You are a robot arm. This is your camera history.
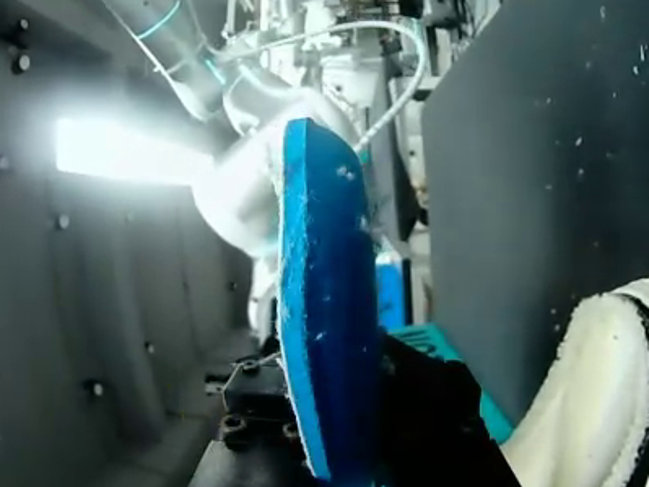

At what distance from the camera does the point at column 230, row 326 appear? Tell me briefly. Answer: That's 189.0 inches.
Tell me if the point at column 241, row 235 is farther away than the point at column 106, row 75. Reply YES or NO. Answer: NO.
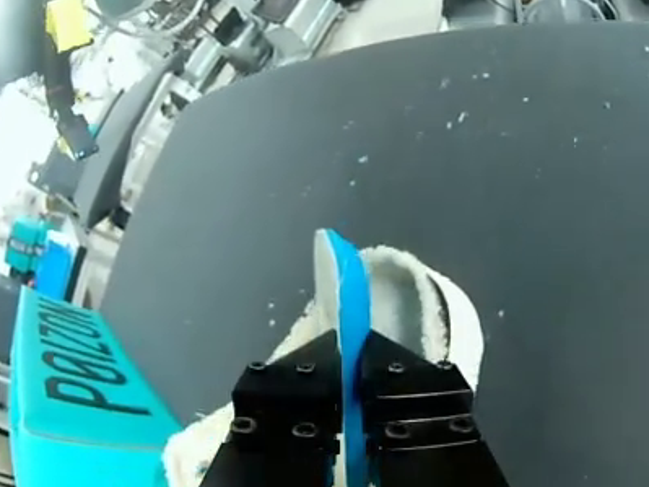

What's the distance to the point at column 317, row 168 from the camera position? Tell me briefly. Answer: The depth is 10.5 inches.
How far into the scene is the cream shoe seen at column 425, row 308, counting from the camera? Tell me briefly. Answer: The cream shoe seen at column 425, row 308 sits about 5.0 inches away.
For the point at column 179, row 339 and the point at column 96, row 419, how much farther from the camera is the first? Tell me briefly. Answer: Something like 4.2 inches.
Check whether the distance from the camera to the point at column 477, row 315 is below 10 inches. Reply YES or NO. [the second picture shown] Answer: YES.
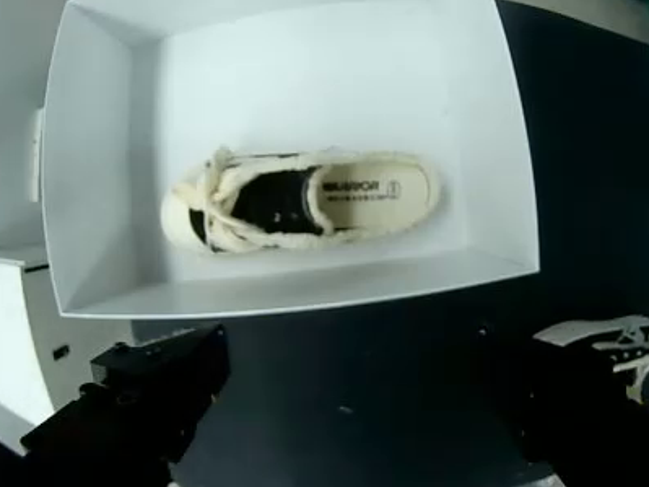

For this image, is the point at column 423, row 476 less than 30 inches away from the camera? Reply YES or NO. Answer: YES.
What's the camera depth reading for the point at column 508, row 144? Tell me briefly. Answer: Roughly 8.4 inches.
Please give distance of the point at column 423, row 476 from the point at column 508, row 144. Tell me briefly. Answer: About 16.4 inches.
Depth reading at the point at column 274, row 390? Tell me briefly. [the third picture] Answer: 14.5 inches from the camera.
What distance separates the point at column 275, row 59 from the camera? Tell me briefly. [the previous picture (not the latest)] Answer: The depth is 74.5 inches.
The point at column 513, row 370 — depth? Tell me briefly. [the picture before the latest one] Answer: Roughly 5.3 inches from the viewpoint.
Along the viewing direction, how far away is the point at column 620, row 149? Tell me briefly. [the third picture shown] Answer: The depth is 12.3 inches.
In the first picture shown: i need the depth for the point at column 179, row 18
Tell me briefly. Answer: 18.1 inches.
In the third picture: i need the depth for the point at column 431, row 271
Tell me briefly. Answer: 10.2 inches.
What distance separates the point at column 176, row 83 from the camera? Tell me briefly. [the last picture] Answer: Looks like 13.3 inches.
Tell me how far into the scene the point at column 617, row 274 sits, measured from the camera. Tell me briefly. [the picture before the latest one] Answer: About 4.6 inches.
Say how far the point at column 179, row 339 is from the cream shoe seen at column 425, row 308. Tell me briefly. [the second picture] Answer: roughly 10.6 inches
